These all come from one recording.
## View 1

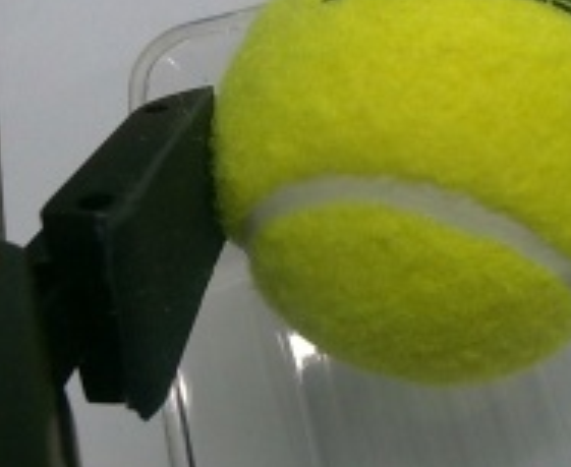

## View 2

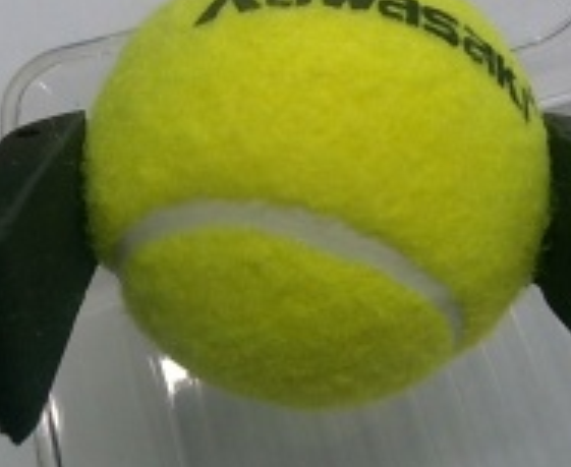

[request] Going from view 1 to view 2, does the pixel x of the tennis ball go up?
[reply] no
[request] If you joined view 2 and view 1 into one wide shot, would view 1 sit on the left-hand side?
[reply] yes
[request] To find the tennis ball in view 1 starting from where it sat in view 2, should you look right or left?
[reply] right
